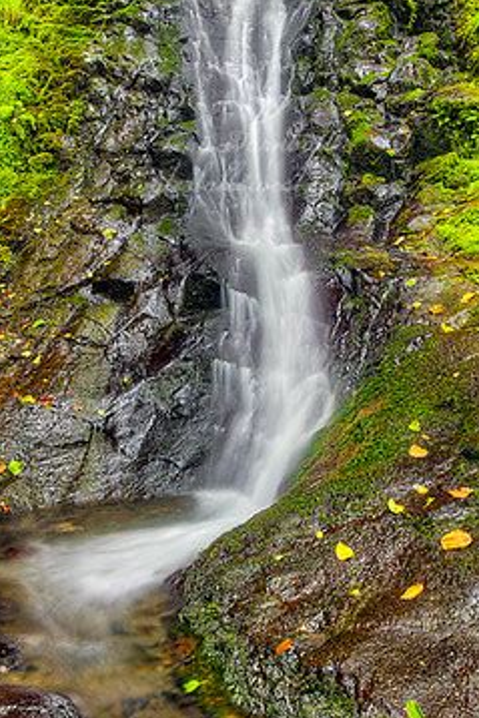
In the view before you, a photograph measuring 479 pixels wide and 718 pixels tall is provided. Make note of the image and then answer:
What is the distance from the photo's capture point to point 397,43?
26.6 ft

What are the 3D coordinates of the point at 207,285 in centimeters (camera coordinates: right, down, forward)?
(-35, -83, 731)

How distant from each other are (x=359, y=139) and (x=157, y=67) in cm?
331

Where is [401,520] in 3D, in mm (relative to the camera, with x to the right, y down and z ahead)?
(901, 887, 3571)

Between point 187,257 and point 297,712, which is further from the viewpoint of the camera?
point 187,257

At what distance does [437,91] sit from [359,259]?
2653 millimetres

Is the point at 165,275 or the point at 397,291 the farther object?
the point at 165,275

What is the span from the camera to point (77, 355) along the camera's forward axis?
22.0ft

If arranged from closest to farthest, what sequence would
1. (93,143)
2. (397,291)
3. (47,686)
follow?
(47,686) → (397,291) → (93,143)

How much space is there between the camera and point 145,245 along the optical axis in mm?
7424

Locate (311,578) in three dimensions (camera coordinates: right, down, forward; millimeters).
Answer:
(397, 1187, 3545)

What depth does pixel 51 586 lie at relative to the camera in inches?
191

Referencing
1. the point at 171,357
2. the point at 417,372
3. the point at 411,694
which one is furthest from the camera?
the point at 171,357

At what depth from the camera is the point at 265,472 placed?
613 cm

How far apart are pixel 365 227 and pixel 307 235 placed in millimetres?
813

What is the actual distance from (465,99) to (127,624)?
6.19 m

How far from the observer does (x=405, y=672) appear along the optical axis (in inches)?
111

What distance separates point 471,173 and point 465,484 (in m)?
4.12

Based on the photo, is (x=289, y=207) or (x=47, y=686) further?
(x=289, y=207)

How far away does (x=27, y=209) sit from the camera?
7968 millimetres

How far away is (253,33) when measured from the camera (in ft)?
32.2

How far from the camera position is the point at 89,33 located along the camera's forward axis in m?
9.24

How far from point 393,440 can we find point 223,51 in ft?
24.9
